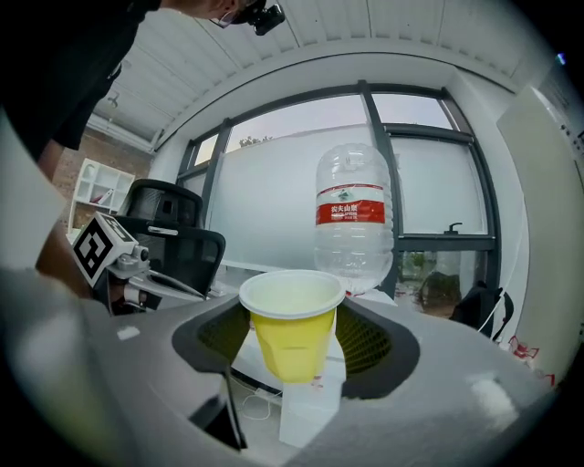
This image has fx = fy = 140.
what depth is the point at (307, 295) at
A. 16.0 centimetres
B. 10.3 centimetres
B
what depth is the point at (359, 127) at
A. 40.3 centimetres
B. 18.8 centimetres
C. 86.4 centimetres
C
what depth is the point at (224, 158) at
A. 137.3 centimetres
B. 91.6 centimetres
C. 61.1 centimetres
A
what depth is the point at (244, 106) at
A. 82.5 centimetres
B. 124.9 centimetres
B
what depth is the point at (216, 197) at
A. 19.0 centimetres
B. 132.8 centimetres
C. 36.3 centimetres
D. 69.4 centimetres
B
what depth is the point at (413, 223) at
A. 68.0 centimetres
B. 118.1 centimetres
A
